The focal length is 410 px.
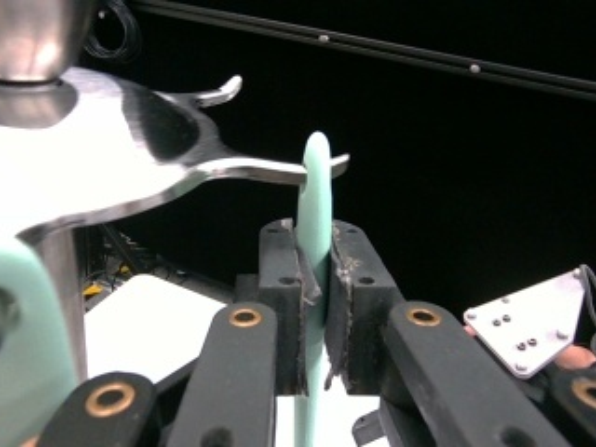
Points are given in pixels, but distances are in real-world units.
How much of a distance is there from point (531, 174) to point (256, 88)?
76.2 centimetres

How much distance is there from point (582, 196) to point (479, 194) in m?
0.232

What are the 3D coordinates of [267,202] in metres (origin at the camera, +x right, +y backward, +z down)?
(-0.100, -1.279, -0.068)

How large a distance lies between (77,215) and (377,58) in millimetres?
1087

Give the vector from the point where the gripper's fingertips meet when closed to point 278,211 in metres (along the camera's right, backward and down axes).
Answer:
(-0.068, -1.168, -0.046)

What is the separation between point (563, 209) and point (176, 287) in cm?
97.8

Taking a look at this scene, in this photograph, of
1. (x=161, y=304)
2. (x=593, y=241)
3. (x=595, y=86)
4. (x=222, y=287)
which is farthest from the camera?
(x=222, y=287)

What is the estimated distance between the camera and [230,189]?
1298 millimetres

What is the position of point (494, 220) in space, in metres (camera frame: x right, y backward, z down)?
(0.528, -1.118, -0.008)

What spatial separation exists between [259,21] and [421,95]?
1.537 feet

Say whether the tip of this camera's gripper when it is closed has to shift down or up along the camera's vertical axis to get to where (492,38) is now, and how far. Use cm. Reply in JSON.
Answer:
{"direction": "up", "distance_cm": 44.1}

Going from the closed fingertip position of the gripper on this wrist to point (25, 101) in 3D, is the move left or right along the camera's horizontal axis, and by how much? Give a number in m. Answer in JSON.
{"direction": "left", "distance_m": 0.054}

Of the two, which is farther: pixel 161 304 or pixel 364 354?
pixel 161 304

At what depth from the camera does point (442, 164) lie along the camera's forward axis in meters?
1.097

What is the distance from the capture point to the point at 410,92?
1046 millimetres

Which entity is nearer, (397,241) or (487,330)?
(487,330)

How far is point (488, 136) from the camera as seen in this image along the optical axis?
1041 millimetres

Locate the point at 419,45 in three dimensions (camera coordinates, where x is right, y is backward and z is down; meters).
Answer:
(0.299, -1.010, -0.438)

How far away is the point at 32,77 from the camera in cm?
7.5

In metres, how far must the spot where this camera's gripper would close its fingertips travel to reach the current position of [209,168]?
0.041

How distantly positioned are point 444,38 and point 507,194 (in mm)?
430

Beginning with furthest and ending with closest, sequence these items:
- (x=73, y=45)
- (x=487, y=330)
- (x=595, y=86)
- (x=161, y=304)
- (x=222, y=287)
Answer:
(x=222, y=287), (x=595, y=86), (x=161, y=304), (x=487, y=330), (x=73, y=45)

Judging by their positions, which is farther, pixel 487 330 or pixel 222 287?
pixel 222 287

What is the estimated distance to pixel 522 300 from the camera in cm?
28.2

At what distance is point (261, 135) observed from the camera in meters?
1.199

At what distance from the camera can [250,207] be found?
130.3 centimetres

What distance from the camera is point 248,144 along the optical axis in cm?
122.2
